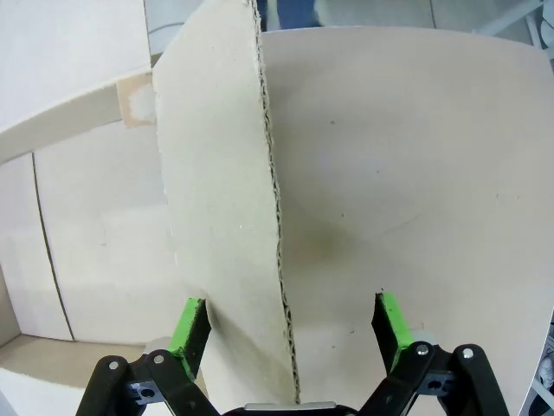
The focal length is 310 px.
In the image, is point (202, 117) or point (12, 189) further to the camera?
point (12, 189)

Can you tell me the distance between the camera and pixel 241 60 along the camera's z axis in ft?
0.301

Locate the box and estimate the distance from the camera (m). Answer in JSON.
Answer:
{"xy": [217, 217], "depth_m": 0.121}

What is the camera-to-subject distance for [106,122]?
0.272 meters

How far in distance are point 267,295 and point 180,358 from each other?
3.9 cm

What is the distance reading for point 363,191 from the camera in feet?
0.919

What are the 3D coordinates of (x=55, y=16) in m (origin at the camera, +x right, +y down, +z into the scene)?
(-0.167, -0.147, 0.155)

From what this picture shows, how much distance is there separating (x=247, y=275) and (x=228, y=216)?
0.022 meters

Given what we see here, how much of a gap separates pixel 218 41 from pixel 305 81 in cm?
18.2

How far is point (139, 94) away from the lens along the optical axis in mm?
171

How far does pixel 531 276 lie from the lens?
285 millimetres

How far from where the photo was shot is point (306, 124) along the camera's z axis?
0.898 feet

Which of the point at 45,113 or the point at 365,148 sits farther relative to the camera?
the point at 365,148

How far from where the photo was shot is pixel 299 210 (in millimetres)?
285

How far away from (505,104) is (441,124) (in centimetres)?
9.1

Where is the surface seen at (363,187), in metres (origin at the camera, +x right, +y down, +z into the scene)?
(0.075, -0.025, 0.280)

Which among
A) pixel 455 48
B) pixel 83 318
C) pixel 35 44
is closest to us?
pixel 35 44

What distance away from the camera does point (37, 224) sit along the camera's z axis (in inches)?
11.72
